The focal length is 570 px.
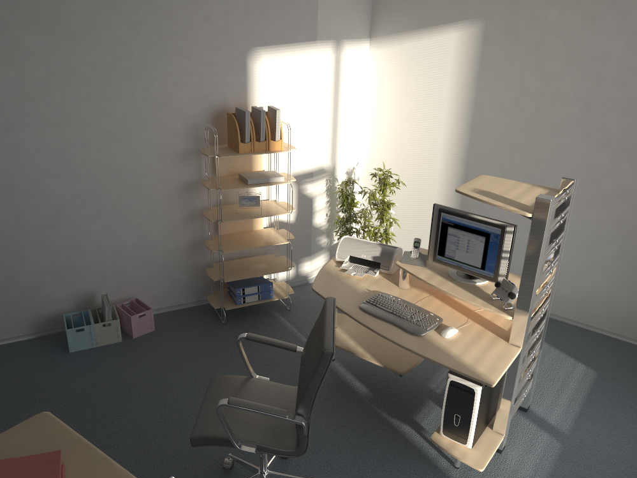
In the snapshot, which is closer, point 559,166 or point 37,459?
point 37,459

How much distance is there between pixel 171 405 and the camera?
11.9ft

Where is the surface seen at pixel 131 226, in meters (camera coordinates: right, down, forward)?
(-1.45, -0.09, 4.35)

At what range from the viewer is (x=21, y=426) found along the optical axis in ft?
4.27

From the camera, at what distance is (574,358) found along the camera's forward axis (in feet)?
14.0

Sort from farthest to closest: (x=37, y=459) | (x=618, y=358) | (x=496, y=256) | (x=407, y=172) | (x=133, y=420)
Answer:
(x=407, y=172), (x=618, y=358), (x=133, y=420), (x=496, y=256), (x=37, y=459)

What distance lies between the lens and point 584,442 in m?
3.43

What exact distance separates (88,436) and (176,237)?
1708mm

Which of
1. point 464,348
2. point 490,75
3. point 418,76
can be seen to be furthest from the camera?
point 418,76

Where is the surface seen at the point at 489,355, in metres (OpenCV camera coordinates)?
(0.89, 0.61, 2.96)

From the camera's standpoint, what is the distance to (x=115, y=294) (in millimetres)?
4488

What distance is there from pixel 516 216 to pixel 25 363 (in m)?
3.97

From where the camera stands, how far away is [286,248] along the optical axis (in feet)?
16.6

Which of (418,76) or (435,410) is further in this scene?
(418,76)

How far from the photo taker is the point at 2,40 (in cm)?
355

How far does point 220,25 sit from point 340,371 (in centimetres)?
264

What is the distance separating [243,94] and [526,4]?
7.34 feet

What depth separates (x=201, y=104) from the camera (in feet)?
14.0

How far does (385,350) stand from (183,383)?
54.6 inches

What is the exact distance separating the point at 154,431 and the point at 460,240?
216 centimetres

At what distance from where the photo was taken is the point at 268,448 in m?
2.61

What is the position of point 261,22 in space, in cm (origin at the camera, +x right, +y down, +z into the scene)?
(-43, -163, 425)

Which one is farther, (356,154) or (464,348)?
(356,154)
